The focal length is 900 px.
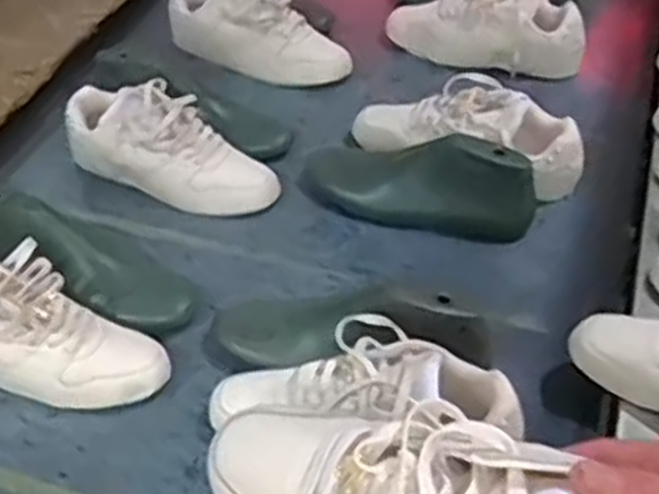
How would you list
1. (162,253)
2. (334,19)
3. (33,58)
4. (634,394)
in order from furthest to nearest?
1. (334,19)
2. (33,58)
3. (162,253)
4. (634,394)

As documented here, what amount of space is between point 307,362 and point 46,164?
475 mm

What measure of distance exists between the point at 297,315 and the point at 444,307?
144 mm

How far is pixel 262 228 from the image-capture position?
1.044m

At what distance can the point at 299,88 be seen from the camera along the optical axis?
128.4cm

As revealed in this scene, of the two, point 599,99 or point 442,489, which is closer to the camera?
point 442,489

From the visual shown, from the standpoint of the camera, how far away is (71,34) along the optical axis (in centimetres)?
126.2

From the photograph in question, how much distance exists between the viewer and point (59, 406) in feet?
2.734

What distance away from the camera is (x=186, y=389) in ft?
2.815

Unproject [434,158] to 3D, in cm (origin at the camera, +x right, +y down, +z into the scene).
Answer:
(11.8, -10.0, 101.1)

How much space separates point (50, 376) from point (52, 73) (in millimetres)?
490

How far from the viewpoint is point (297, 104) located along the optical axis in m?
1.264

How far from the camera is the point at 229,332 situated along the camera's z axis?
896 millimetres

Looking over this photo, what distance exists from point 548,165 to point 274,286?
0.362 metres

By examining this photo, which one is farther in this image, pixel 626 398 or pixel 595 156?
pixel 595 156

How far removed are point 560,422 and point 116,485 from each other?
0.409m

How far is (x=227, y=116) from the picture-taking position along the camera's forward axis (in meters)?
1.146

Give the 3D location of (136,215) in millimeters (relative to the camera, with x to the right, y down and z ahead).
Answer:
(-233, -38, 1075)

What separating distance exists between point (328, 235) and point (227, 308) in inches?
6.50

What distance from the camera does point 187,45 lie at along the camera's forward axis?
4.411 feet

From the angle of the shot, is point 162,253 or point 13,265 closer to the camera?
point 13,265

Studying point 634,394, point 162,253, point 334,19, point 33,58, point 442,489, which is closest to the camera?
point 442,489

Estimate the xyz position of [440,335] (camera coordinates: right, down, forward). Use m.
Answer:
(0.101, 0.080, 0.821)
